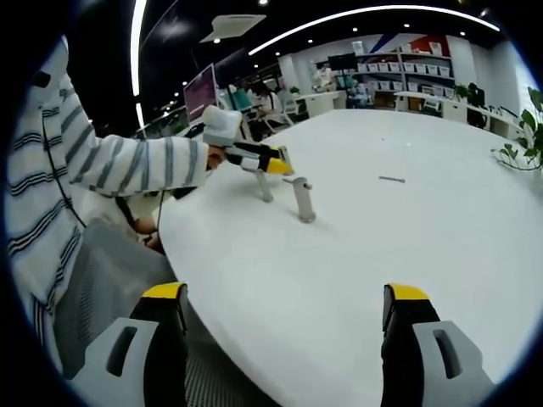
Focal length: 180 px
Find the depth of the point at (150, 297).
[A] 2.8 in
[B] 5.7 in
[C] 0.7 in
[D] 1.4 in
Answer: [A]
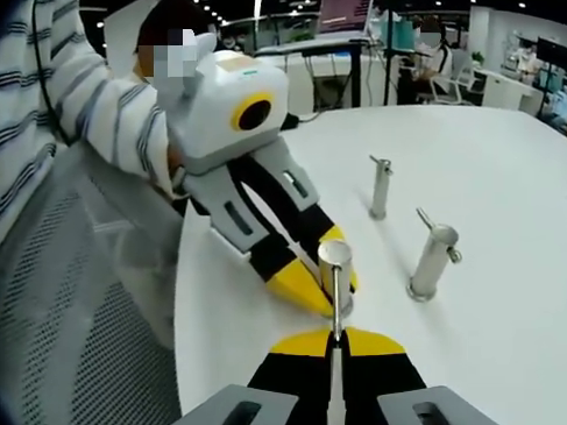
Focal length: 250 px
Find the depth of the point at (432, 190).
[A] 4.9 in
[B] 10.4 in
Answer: [B]
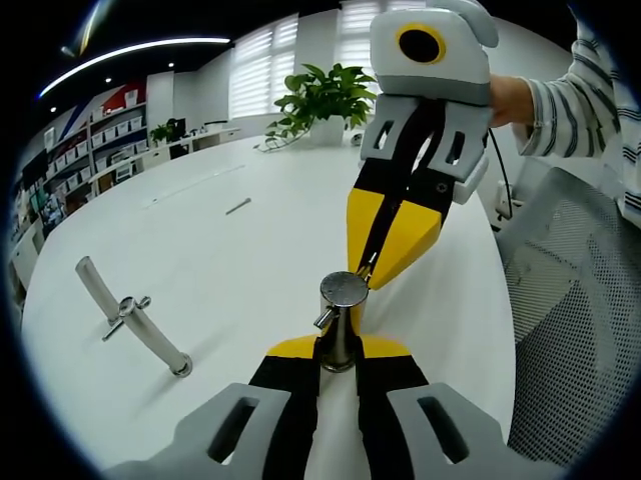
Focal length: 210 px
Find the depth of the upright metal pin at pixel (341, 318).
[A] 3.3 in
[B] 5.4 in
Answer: [A]
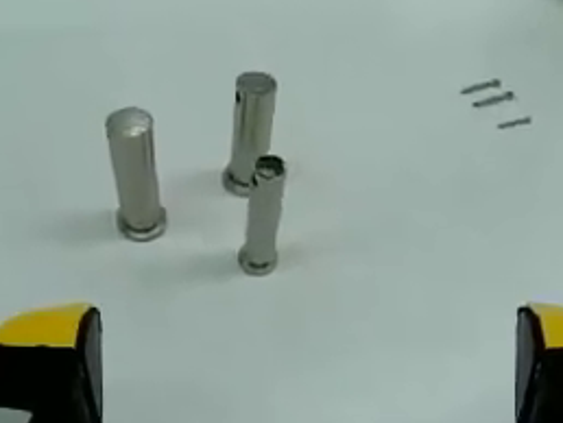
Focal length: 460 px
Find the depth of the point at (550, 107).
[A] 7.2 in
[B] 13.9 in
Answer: [B]
